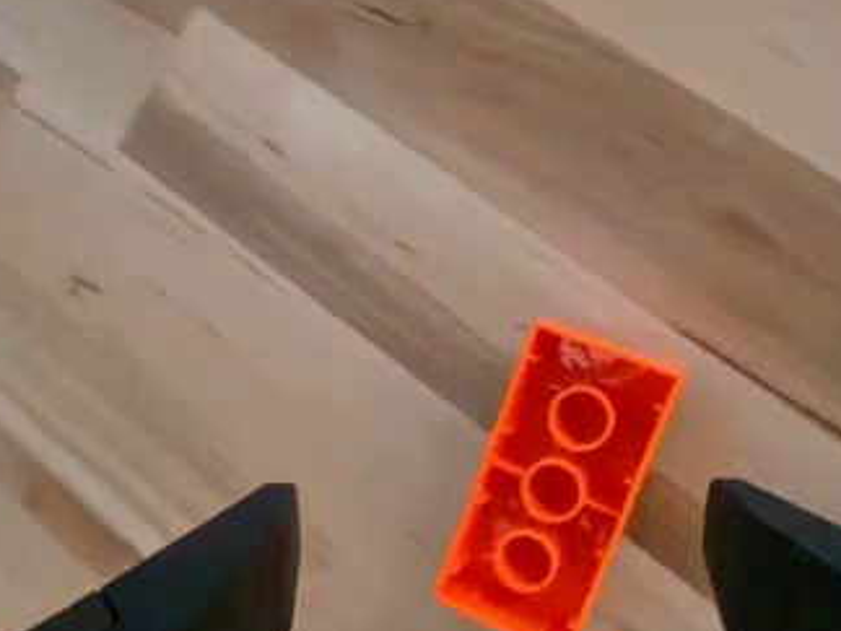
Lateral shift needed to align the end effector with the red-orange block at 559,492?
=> Right: 16 mm.
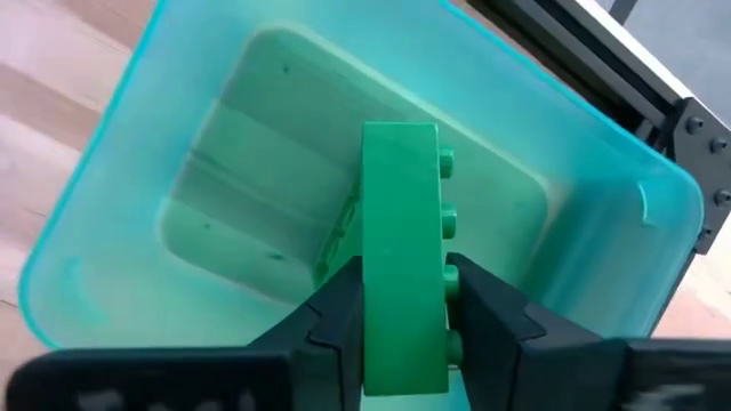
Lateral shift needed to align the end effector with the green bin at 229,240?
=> Left: 73 mm.
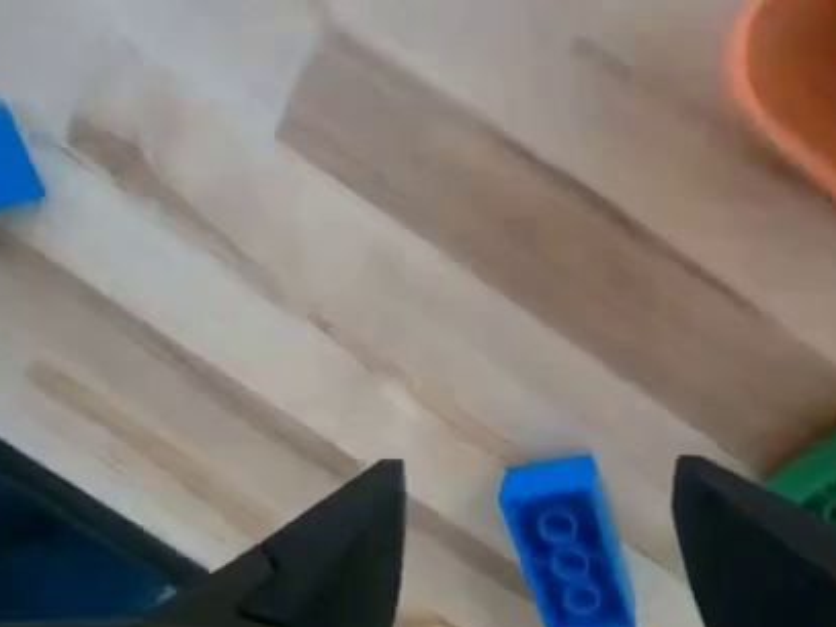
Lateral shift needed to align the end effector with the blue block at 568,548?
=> Right: 18 mm.
